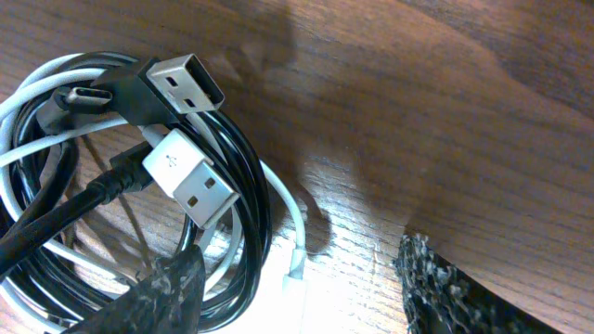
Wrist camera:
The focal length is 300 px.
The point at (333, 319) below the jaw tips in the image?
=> Yes.
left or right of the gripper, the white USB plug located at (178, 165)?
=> That's left.
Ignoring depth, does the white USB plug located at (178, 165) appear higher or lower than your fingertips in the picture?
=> The white USB plug located at (178, 165) is higher in the picture.
